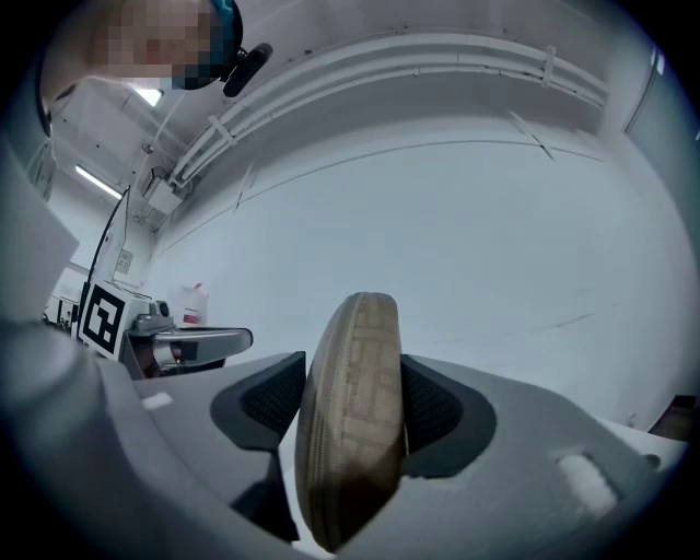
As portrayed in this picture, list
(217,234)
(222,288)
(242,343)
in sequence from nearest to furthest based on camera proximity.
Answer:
(242,343)
(222,288)
(217,234)

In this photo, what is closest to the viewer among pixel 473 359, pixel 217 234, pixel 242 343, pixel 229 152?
pixel 242 343

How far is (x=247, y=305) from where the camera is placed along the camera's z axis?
0.844 meters

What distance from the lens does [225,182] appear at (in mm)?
1558

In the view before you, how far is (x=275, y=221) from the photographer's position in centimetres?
97.0

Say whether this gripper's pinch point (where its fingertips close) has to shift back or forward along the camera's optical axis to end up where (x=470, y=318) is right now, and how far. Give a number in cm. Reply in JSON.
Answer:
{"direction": "forward", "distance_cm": 39.4}

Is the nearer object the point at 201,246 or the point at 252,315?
the point at 252,315

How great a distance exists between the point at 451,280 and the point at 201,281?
1701mm

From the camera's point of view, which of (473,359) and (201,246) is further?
(201,246)

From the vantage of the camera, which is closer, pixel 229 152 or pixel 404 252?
pixel 404 252

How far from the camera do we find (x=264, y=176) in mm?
1287

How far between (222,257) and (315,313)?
952mm

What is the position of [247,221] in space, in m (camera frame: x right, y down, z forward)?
(-0.761, -0.407, 1.084)

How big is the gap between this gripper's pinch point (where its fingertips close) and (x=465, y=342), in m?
0.583

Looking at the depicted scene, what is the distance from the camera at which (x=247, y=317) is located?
81.9cm

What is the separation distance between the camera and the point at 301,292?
0.753m

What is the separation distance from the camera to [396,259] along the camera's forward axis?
65.4 centimetres

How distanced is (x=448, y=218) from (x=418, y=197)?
0.175m

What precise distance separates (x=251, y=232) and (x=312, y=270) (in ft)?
2.073

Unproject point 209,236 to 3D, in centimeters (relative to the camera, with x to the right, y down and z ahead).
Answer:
(-133.3, -37.4, 127.0)

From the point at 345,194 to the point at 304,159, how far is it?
70.0 centimetres

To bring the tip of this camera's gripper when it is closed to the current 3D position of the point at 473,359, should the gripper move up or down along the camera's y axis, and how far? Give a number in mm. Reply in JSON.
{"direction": "down", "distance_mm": 233}

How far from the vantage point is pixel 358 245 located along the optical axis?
2.392 ft

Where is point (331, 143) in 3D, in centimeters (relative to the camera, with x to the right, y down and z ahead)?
(-14.7, -107.0, 112.3)

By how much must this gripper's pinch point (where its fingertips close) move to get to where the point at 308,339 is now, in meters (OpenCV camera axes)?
(-0.170, 0.219, 0.567)

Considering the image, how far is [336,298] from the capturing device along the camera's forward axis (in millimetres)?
689

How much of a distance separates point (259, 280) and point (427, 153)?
1.194 m
